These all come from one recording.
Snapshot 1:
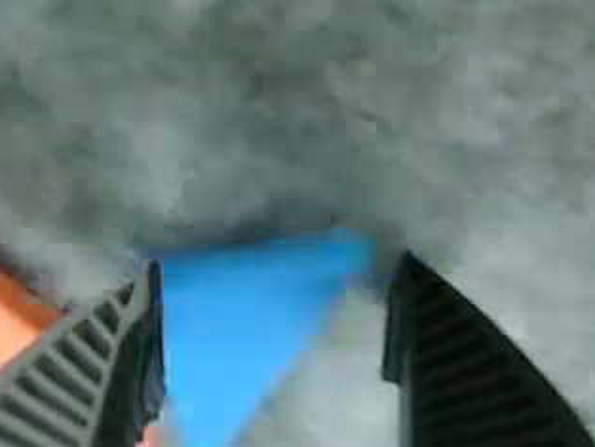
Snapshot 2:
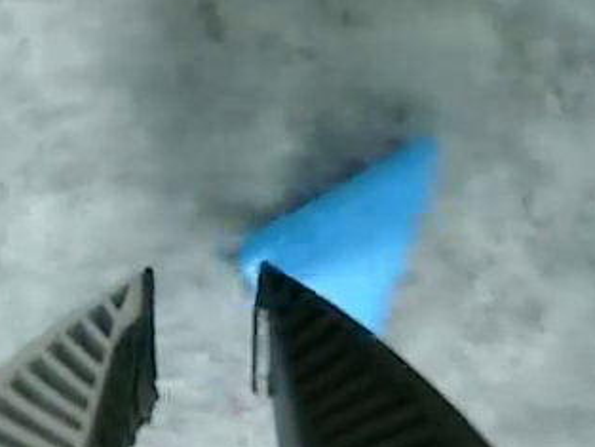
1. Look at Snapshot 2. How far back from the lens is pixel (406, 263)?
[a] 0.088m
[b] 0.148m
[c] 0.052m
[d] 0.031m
[b] 0.148m
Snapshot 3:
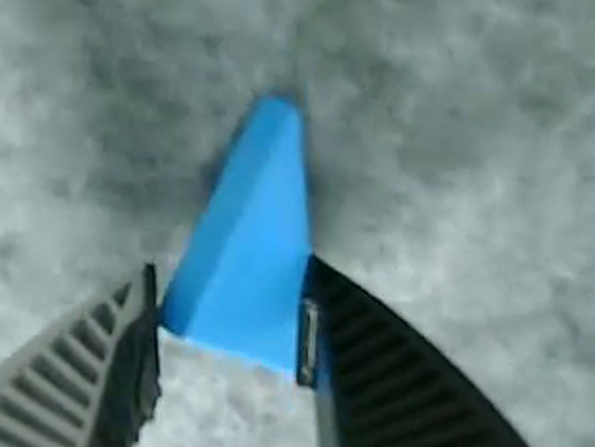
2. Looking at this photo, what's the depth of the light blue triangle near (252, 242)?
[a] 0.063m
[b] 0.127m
[b] 0.127m
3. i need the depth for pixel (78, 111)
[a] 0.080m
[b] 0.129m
[b] 0.129m
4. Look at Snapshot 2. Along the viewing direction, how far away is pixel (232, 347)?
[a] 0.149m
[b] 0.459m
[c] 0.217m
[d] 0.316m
[a] 0.149m
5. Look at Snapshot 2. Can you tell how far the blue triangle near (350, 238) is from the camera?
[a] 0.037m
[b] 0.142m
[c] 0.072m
[b] 0.142m
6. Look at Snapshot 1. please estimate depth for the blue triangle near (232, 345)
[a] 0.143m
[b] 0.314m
[a] 0.143m
